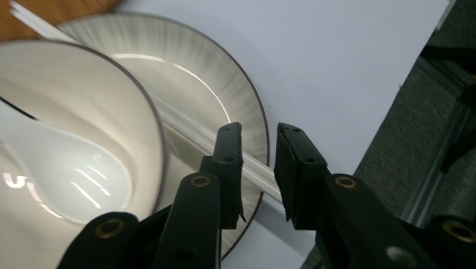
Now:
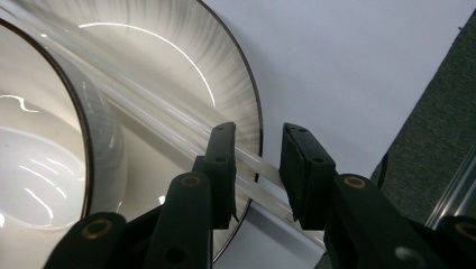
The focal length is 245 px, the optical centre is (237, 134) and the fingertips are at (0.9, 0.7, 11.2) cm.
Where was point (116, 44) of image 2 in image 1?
[151, 73]
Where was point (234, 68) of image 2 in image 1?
[248, 100]
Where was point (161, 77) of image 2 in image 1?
[187, 103]
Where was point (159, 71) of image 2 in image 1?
[186, 97]
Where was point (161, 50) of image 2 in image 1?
[187, 83]
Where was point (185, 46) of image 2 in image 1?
[209, 80]
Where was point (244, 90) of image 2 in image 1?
[255, 117]
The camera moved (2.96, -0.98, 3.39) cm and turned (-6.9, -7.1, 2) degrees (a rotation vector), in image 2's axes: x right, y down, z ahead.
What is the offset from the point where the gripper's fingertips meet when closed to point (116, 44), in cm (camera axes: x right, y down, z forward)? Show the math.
Match in image 1: (151, 73)
Lens distortion: small
Without the rotation = (151, 73) rotated by (6.9, 7.1, -2) degrees = (179, 46)
Disparity in x = 179 - 116 = 63 px
Pixels from centre = 179 - 237 = -58 px
Depth = (focal length · move right - pixels from centre · move ahead) / disparity = (245 · 2.96 - (-58) · 3.39) / 63 = (725.2 - (-196.62)) / 63 = 921.82 / 63 = 14.6 cm
Right of the camera = (x - centre x) · depth / focal length = (116 - 237) · 14.6 / 245 = -7.2 cm
Down from the camera = (y - centre y) · depth / focal length = (44 - 134) · 14.6 / 245 = -5.4 cm
Offset = (right, down, depth) - fingertips = (-7.2, -5.4, 14.6) - (0.9, 0.7, 11.2) = (-8.1, -6.1, 3.4) cm
Between the fingers? no
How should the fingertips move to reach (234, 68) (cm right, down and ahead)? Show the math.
Match in image 1: (248, 100)
Lens distortion: small
Without the rotation = (248, 100) rotated by (6.9, 7.1, -2) degrees = (278, 68)
Disparity in x = 278 - 234 = 44 px
Pixels from centre = 278 - 237 = 41 px
Depth = (focal length · move right - pixels from centre · move ahead) / disparity = (245 · 2.96 - 41 · 3.39) / 44 = (725.2 - 138.99) / 44 = 586.21 / 44 = 13.3 cm
Right of the camera = (x - centre x) · depth / focal length = (234 - 237) · 13.3 / 245 = -0.2 cm
Down from the camera = (y - centre y) · depth / focal length = (68 - 134) · 13.3 / 245 = -3.6 cm
Offset = (right, down, depth) - fingertips = (-0.2, -3.6, 13.3) - (0.9, 0.7, 11.2) = (-1.1, -4.3, 2.1) cm
Between the fingers? no
